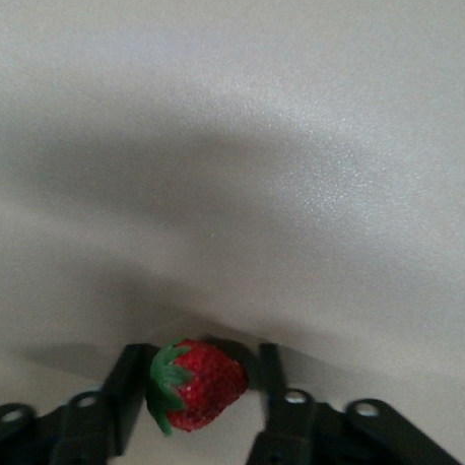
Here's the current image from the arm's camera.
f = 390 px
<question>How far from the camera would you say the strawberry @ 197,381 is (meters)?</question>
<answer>About 0.128 meters</answer>
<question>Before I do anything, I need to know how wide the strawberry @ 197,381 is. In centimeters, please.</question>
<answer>About 3.1 centimeters</answer>
